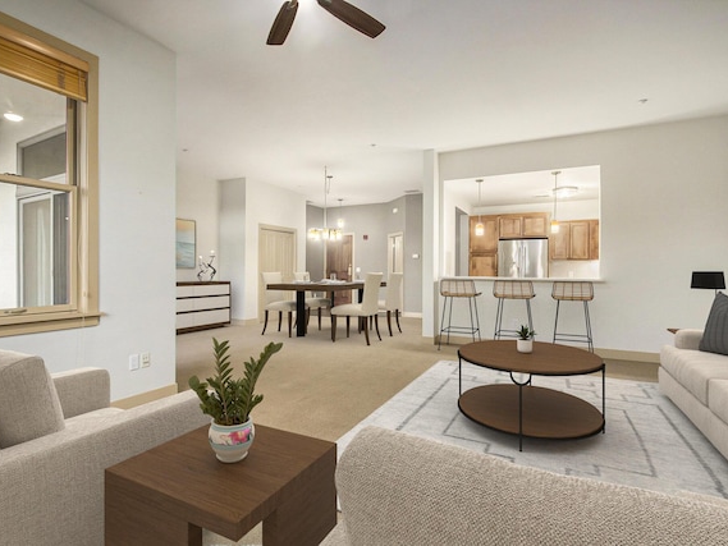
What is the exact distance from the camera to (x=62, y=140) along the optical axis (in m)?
2.54

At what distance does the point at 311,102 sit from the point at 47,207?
2.57m

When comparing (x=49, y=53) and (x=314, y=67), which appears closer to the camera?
(x=49, y=53)

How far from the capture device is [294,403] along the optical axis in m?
3.04

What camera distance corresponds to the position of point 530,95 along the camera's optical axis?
3.88 metres

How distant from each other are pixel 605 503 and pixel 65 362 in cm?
297

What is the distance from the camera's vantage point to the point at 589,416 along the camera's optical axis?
2550mm

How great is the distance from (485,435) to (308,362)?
2.34m

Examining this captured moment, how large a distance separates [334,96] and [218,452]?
12.0 ft

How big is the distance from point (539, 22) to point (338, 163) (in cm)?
393

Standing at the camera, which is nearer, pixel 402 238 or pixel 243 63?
pixel 243 63

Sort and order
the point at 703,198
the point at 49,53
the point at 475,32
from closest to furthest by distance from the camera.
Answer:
the point at 49,53
the point at 475,32
the point at 703,198

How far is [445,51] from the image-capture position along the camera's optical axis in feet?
10.3

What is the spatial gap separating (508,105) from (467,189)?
2.62 metres

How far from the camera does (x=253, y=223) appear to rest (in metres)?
7.40

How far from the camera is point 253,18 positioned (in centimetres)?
265

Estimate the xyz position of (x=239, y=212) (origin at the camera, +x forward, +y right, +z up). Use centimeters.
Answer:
(726, -236, 114)

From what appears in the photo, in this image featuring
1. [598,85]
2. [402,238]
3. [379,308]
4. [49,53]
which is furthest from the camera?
[402,238]

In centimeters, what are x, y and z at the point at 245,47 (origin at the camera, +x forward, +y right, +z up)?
(301, -94, 177)

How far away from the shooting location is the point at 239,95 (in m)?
3.85

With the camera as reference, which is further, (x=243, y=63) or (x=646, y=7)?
(x=243, y=63)

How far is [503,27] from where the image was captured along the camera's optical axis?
2819mm

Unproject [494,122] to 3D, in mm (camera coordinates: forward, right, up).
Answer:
(4579, 1522, 1766)
